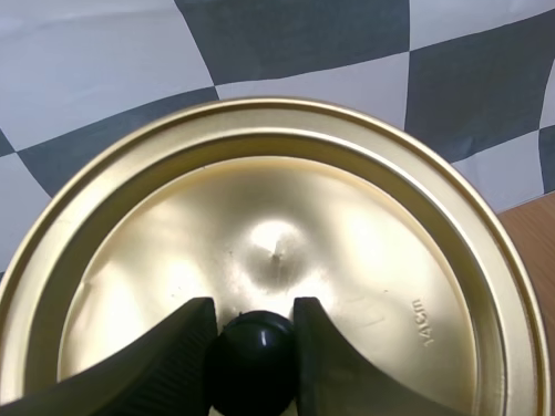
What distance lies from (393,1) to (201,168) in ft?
0.76

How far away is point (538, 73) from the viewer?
393 millimetres

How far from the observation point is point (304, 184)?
0.15 metres

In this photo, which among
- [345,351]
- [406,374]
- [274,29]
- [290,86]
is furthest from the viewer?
[290,86]

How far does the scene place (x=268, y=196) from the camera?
14.7cm

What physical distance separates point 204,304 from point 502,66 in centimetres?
36.5

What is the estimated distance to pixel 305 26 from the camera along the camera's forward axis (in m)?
0.31

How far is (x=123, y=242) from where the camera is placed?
149 mm

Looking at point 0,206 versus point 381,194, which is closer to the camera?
point 381,194

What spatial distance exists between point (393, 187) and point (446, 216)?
0.02 m

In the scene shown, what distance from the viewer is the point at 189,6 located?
0.29 meters

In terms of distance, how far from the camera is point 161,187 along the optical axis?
5.91 inches

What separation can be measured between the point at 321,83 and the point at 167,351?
0.29 meters

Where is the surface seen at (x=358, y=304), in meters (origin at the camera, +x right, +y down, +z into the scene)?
(0.027, 0.032, 0.141)

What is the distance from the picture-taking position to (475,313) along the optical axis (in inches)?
5.28

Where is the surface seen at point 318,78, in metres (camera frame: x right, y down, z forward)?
(0.033, -0.105, 0.344)

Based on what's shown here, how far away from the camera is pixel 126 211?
149mm

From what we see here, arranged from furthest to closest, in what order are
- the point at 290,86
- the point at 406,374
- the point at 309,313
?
1. the point at 290,86
2. the point at 406,374
3. the point at 309,313

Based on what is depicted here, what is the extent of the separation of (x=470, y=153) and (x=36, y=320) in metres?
0.43

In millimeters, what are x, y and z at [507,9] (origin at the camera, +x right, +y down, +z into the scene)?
(178, -154, 320)

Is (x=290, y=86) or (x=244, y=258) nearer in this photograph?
(x=244, y=258)

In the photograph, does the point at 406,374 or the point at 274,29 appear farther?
the point at 274,29
